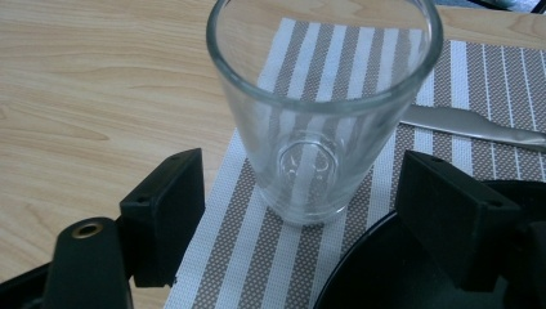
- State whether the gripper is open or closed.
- The gripper is open.
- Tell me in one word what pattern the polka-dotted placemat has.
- Striped
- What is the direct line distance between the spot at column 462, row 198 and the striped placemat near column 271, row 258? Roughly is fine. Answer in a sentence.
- distance from the spot at column 462, row 198 to the striped placemat near column 271, row 258 is roughly 0.10 m
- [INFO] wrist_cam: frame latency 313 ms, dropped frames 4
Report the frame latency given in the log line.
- 313 ms
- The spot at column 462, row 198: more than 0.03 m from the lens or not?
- yes
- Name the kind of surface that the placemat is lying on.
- A light wooden table
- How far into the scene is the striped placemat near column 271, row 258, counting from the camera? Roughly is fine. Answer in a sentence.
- The estimated depth of the striped placemat near column 271, row 258 from the camera is 0.15 m.
